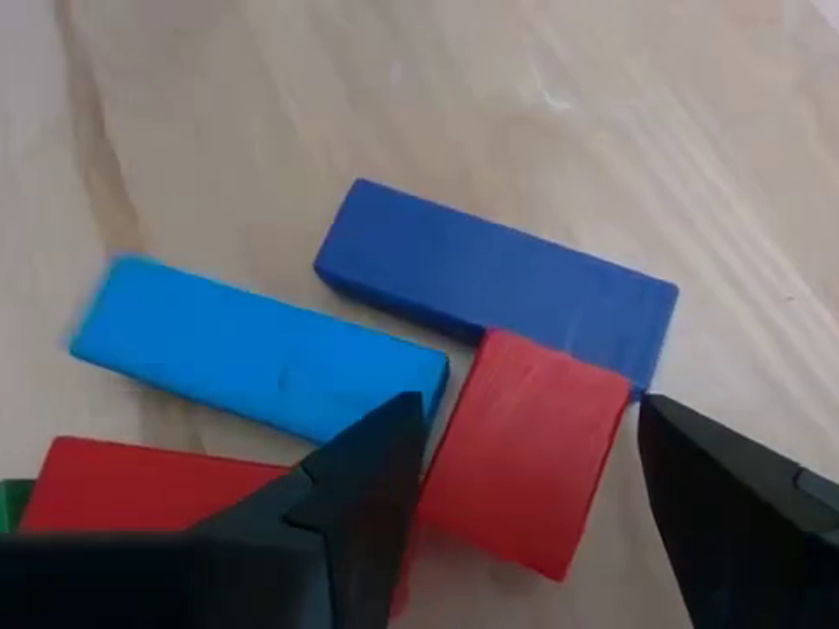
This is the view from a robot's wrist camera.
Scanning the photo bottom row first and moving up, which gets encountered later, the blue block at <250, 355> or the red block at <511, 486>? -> the blue block
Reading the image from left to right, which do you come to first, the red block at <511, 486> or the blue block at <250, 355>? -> the blue block
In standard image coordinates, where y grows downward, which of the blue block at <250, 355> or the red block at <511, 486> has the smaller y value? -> the blue block
